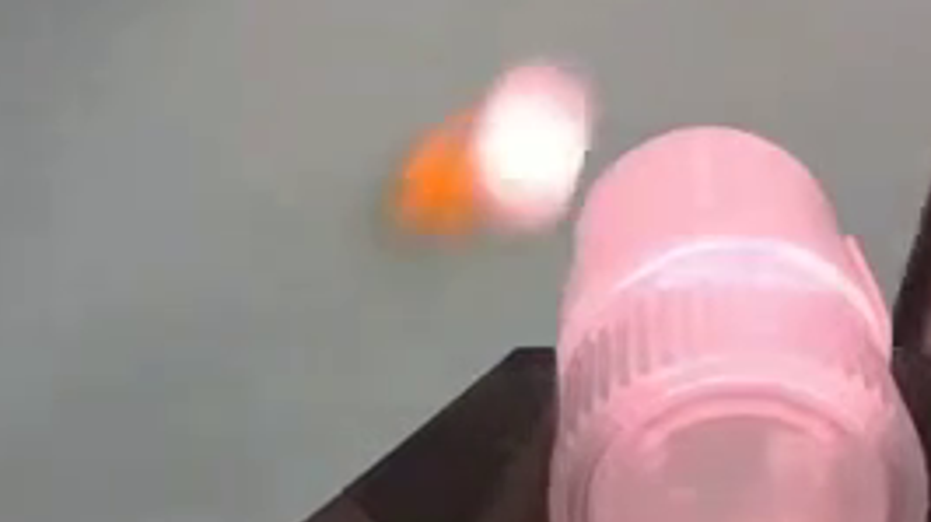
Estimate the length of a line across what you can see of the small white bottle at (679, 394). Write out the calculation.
Actual span ≈ 2.8 cm
Edge pixels: (558, 394), (897, 394)
Span in pixels = 897 - 558 = 339 px
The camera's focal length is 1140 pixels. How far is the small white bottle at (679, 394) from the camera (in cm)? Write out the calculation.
Distance from the camera = focal length × actual span / span in pixels = 1140 × 2.8 / 339 = 9.4 cm
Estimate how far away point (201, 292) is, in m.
0.273
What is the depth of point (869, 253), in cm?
39.4
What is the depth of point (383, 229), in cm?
30.0
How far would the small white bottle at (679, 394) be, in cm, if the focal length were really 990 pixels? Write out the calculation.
Distance from the camera = focal length × actual span / span in pixels = 990 × 2.8 / 339 = 8.2 cm
